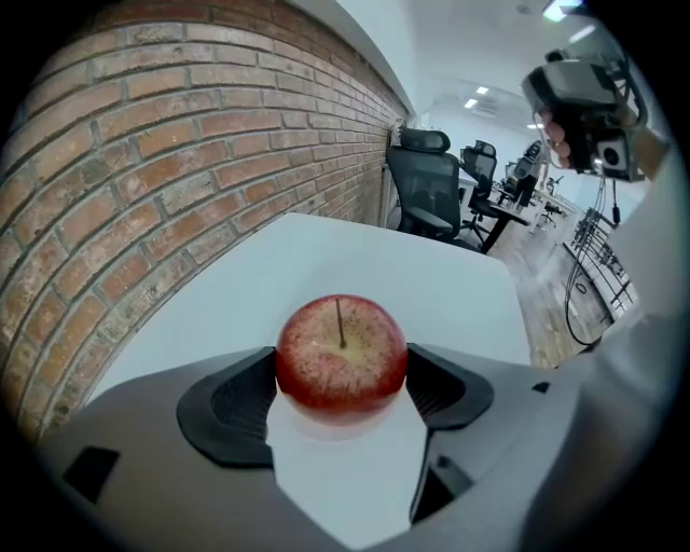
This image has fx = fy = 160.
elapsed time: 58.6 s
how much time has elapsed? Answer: 58.6 s have elapsed.
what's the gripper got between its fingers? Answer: it's holding a red apple.
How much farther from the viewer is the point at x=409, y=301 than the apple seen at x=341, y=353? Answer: ~6.0 inches
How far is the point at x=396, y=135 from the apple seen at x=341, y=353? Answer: ~65.3 inches
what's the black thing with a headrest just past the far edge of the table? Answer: an office chair
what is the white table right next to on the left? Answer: the white table is next to a brick wall.
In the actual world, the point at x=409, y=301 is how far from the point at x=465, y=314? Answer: ~3.3 inches
